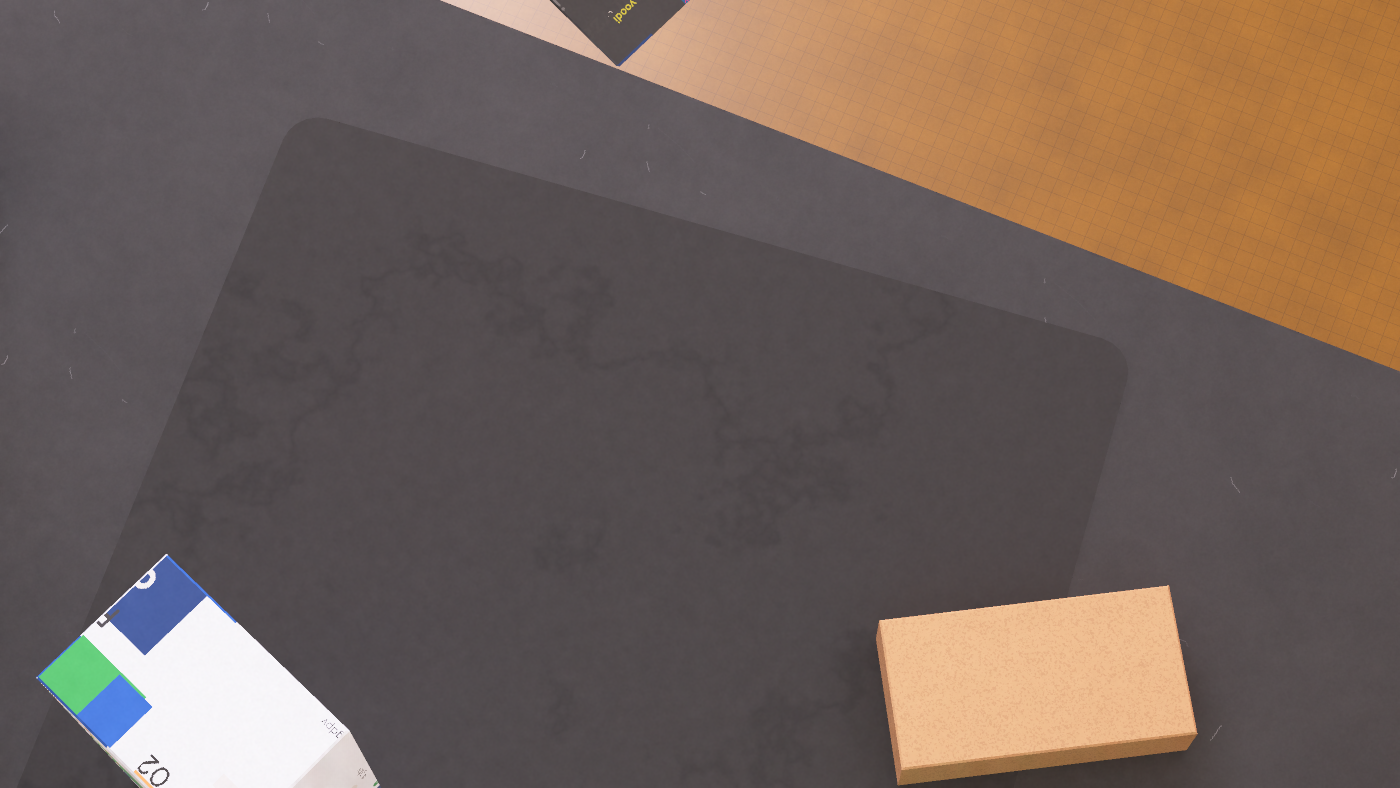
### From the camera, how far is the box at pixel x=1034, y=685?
106.7cm.

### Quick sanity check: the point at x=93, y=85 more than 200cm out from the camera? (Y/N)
N.

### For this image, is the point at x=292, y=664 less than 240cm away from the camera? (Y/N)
Y.

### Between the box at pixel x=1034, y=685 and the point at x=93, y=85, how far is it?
49.3cm.

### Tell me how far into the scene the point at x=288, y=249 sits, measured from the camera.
116.9cm.

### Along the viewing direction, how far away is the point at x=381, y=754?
108.9cm.

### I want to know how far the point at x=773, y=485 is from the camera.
112.8cm.

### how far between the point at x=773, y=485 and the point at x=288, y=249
23.6cm.

